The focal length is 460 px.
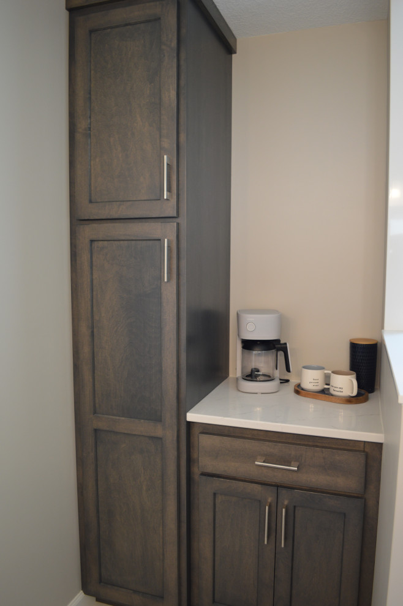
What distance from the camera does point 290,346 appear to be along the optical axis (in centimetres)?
212

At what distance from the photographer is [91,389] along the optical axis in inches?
69.5

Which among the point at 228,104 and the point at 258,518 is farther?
the point at 228,104

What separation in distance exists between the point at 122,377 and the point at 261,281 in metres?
0.80

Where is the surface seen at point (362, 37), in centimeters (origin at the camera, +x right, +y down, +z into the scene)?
(67, -110, 192)

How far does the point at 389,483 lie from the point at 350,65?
165 cm

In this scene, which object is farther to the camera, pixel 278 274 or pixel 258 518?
pixel 278 274

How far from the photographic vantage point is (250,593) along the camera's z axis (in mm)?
1643

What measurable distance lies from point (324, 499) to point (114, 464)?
77 cm

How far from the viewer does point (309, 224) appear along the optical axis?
6.73 ft

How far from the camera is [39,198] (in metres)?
1.58

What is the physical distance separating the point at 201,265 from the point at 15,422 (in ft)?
2.79

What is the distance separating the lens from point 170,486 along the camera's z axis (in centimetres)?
168

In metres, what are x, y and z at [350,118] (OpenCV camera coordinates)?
(0.63, -0.78, 1.96)

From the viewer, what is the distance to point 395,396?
1.05 meters

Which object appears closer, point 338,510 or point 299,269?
point 338,510

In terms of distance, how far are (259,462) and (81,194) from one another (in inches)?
45.3

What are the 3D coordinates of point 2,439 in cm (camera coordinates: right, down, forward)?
(-61, 42, 143)

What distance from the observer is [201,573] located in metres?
1.70

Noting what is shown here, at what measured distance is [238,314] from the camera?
1.94m

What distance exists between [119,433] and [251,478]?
1.69ft
